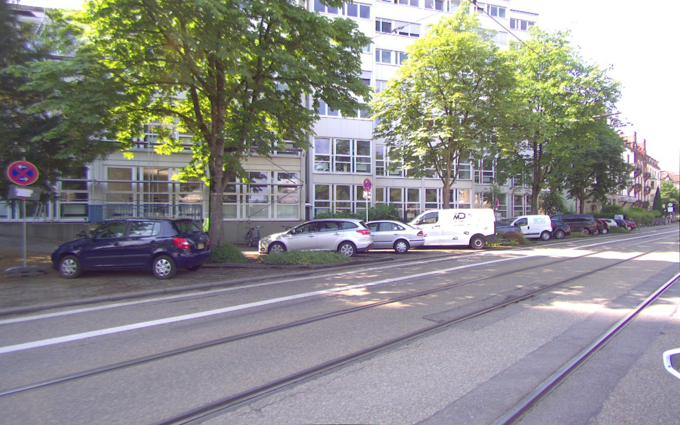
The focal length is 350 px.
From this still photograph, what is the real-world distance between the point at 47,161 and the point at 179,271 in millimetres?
4655

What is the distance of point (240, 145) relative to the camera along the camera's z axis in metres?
11.0

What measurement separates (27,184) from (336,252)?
32.0ft

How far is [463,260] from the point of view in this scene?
11627 mm

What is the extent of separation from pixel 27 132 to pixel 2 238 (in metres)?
3.95

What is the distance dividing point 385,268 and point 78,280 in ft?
24.2

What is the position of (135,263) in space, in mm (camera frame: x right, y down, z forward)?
(-5929, 1335, 9993)

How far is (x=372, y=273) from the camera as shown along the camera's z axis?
9.09 meters

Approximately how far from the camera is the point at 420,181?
33234mm

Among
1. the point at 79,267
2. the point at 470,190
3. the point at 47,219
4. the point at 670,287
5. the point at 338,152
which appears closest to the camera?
the point at 670,287

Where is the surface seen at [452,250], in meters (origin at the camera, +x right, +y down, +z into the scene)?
(4.68, 1.46, 14.81)

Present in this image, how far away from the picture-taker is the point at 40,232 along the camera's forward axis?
616 inches

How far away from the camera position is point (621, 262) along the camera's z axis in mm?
11004

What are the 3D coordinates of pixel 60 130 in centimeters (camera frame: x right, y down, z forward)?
(-879, -253, 1085)

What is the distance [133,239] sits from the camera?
8989 millimetres

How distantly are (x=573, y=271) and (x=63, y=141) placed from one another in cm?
1543

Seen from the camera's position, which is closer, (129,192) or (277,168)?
(129,192)

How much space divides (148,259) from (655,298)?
36.3 feet

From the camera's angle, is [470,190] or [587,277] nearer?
[587,277]

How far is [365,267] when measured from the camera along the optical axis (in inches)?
394

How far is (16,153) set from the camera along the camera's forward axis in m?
10.3

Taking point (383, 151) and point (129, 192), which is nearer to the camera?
point (129, 192)

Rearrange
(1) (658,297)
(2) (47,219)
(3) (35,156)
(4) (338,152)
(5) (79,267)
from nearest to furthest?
1. (1) (658,297)
2. (5) (79,267)
3. (3) (35,156)
4. (2) (47,219)
5. (4) (338,152)
